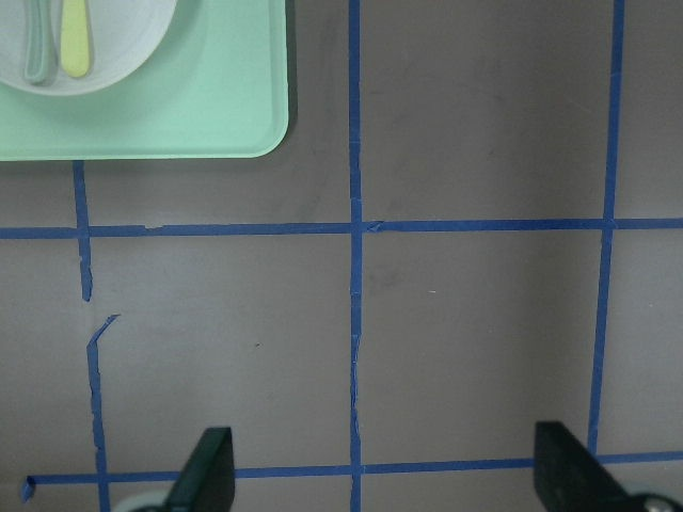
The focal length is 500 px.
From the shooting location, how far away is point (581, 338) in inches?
18.75

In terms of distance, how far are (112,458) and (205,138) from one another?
0.313 metres

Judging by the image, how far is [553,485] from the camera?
5.24 inches

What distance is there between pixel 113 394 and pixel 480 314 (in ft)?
1.151

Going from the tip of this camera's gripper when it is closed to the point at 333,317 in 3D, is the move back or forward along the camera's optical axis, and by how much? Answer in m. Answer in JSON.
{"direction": "forward", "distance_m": 0.300}

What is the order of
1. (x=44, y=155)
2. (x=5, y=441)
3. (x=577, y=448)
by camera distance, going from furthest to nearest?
1. (x=5, y=441)
2. (x=44, y=155)
3. (x=577, y=448)

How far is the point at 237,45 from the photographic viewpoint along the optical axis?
1.379ft

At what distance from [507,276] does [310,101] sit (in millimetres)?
241

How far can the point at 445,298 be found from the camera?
1.519 feet

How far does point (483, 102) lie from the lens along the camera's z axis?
0.439 metres

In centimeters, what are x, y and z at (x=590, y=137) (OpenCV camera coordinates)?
(22.5, -11.0, 44.8)

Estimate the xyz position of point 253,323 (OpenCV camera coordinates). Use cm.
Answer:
(-8.2, 6.1, 45.7)

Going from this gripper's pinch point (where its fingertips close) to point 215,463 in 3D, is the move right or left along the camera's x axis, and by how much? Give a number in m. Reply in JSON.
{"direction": "left", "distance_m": 0.045}

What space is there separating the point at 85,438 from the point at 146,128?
294 millimetres

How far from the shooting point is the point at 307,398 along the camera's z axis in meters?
0.470

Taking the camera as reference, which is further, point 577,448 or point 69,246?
point 69,246

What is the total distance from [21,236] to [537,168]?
0.464 m

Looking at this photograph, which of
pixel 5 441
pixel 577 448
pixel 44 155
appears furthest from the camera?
pixel 5 441

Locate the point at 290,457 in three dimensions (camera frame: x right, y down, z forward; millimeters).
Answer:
(-50, 192, 478)

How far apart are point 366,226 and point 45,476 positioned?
0.385 meters

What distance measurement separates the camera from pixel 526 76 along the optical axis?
0.437 meters

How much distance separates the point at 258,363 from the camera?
0.463 meters

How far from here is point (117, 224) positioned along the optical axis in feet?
1.436

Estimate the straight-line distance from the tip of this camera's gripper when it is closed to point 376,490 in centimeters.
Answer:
37.0

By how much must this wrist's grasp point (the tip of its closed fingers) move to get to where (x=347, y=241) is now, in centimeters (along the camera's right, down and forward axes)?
(-0.8, -7.2, 29.0)

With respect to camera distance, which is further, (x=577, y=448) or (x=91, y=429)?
(x=91, y=429)
